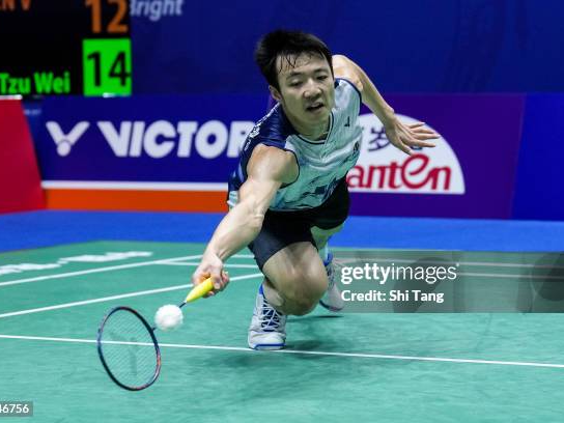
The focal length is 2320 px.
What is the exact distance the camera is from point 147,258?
16.7 metres

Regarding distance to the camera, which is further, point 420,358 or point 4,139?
point 4,139

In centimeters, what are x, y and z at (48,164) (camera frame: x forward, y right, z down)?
(2408, -243, -49)

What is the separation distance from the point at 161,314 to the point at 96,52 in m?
19.2

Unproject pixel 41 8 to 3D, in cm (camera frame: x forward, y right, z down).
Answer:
(2650, -275, -232)

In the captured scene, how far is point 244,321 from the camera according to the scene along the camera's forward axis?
38.7ft

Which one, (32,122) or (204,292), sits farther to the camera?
(32,122)

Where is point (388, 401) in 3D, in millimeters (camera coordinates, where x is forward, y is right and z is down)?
(8369, 384, 687)

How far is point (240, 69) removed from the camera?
1156 inches

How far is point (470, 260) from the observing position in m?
15.9

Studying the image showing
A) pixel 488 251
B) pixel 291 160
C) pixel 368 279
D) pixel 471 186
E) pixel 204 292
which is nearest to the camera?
pixel 204 292

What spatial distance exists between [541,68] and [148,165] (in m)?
5.30

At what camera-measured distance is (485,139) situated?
2093 cm

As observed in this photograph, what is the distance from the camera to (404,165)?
2127 cm

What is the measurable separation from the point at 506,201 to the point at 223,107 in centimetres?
341

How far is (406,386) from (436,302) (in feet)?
12.8

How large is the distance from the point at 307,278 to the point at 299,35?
1.28m

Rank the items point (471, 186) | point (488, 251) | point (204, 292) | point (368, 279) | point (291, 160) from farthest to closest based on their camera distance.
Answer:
point (471, 186)
point (488, 251)
point (368, 279)
point (291, 160)
point (204, 292)

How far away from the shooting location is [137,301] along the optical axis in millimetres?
12989

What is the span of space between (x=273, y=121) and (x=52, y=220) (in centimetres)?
1270

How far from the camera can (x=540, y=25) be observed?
1026 inches

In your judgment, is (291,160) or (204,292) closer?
(204,292)

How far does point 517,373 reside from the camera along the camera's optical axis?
9.22 metres
